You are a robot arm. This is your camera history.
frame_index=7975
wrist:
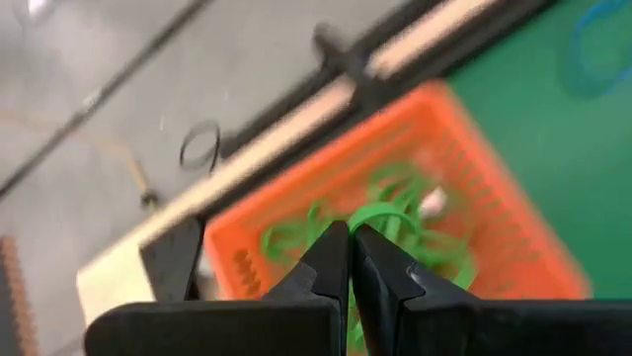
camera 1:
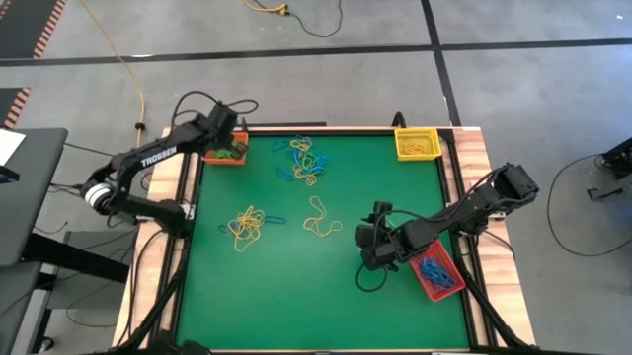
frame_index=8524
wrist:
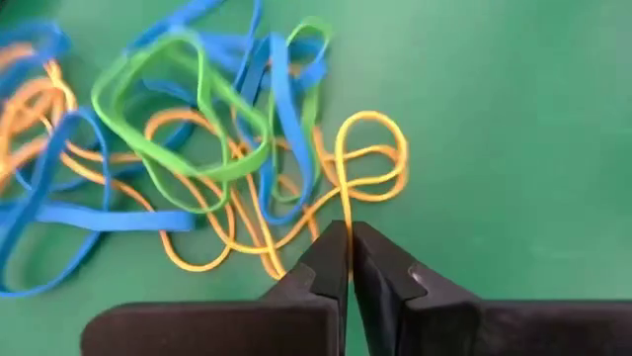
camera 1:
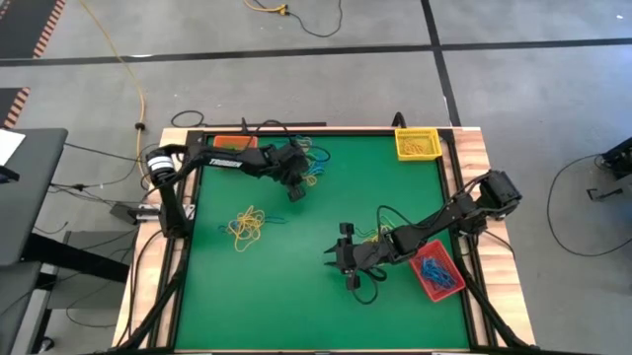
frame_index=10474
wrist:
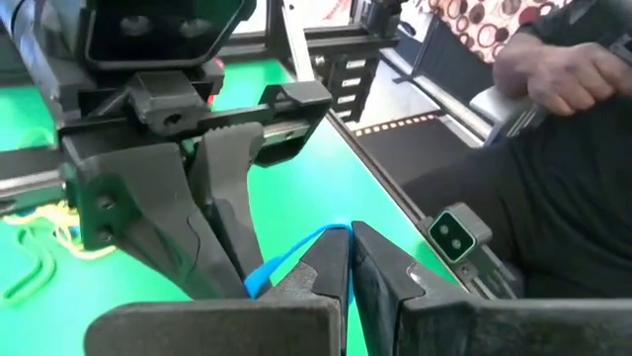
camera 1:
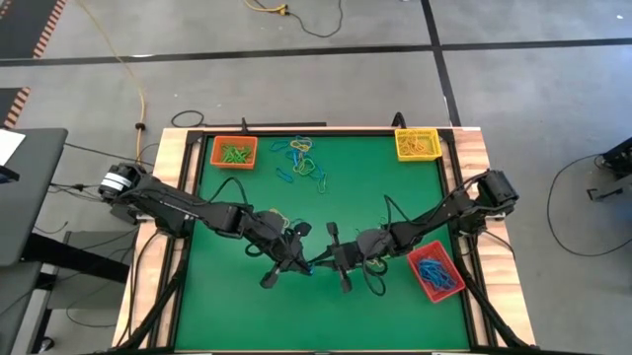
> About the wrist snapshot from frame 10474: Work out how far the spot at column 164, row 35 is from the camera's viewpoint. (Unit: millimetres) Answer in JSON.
{"answer_mm": 112}
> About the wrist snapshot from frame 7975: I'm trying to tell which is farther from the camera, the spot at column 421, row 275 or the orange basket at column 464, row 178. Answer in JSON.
{"answer": "orange basket at column 464, row 178"}
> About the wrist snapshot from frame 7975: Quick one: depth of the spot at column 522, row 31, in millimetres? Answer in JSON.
{"answer_mm": 194}
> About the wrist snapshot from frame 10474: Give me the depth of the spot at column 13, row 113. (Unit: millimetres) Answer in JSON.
{"answer_mm": 373}
